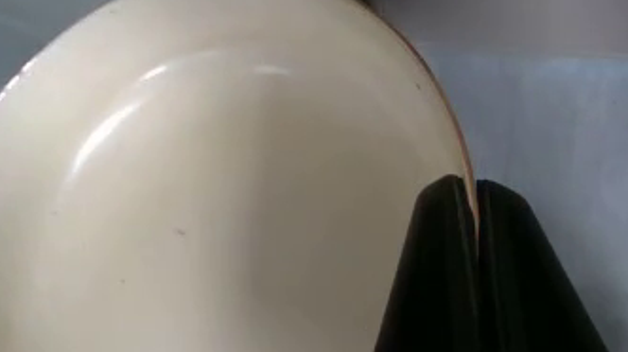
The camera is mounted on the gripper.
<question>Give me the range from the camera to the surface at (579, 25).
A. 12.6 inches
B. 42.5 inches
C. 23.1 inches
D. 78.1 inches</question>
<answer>C.</answer>
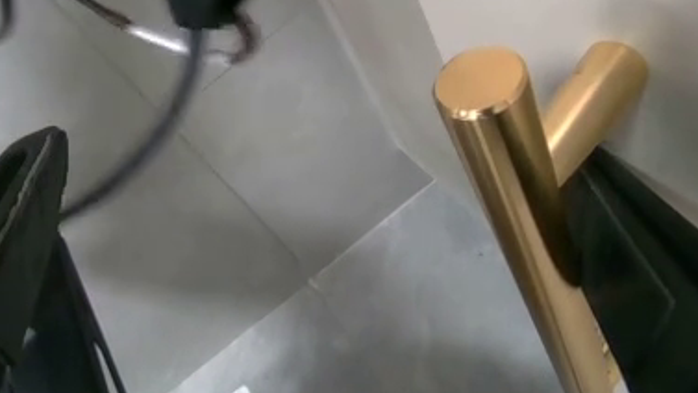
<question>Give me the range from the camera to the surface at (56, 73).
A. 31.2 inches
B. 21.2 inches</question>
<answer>B.</answer>
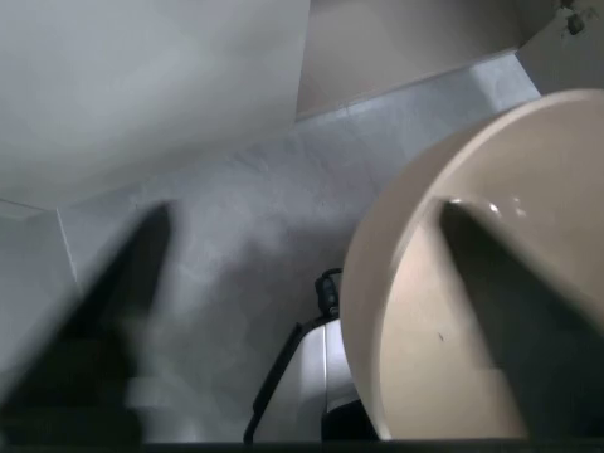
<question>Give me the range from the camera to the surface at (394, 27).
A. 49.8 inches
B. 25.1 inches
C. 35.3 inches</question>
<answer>B.</answer>
